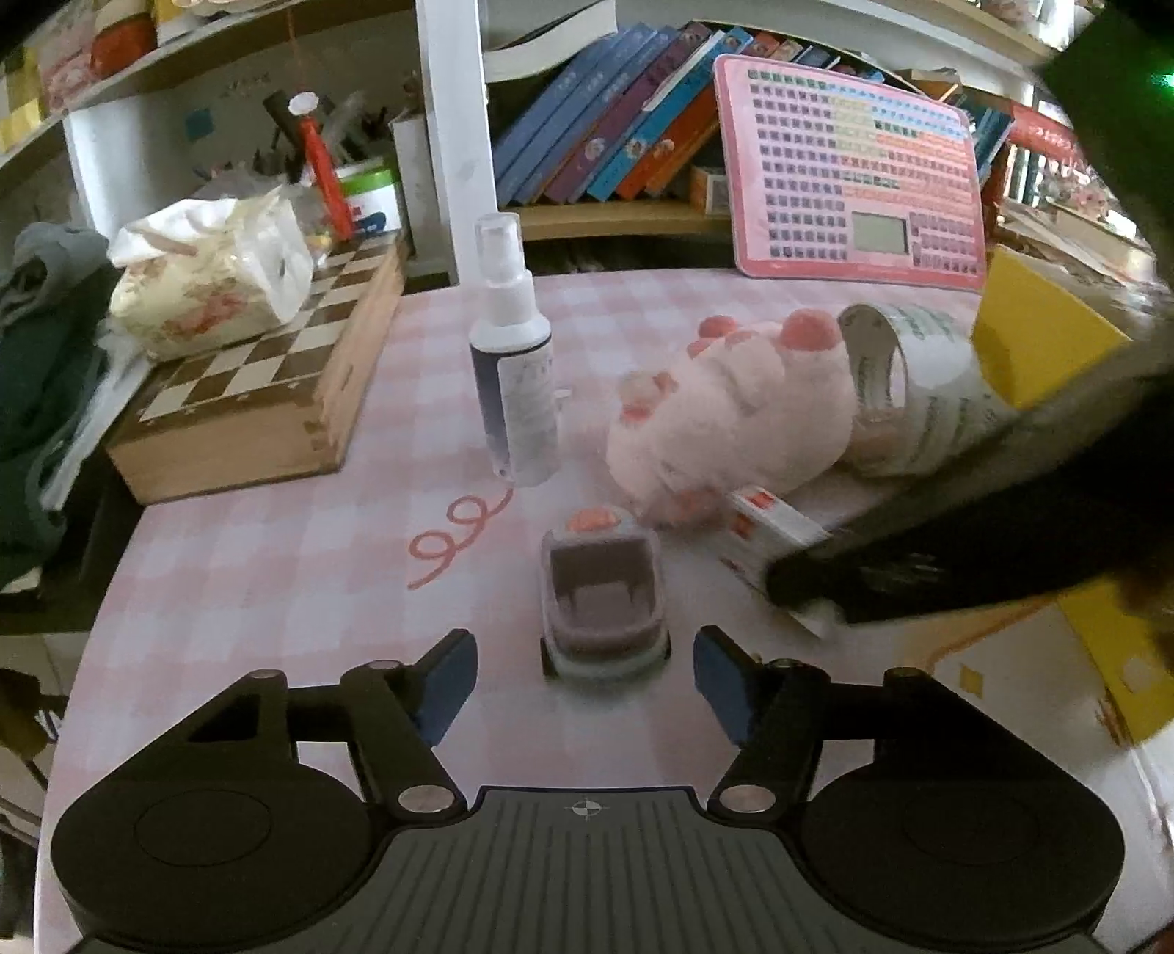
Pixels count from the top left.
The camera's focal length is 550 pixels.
1. Across, is the spray bottle @ <511, 332> bigger than 1 centimeter? Answer yes or no.
Yes.
2. What depth does the camera see the plush at in centimetres? A rough figure will do. Number only.
18
3. For this image, determine the depth of the spray bottle @ <511, 332>. (Unit: centimetres) A rough figure will do. Number only.
20
